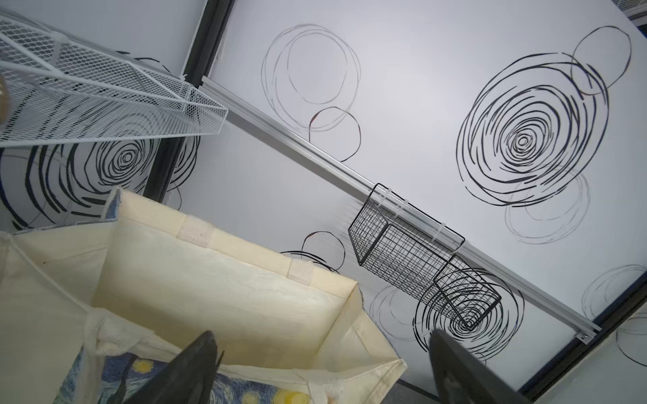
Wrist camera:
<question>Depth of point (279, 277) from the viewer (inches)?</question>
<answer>Around 13.4in.</answer>
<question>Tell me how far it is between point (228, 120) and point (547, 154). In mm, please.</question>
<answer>Around 735mm.</answer>
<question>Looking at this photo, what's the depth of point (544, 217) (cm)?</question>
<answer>Around 56.6cm.</answer>
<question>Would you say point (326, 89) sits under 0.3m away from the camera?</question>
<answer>No.</answer>
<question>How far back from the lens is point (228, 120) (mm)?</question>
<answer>Around 509mm.</answer>
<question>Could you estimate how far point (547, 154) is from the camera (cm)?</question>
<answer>Around 52.2cm.</answer>
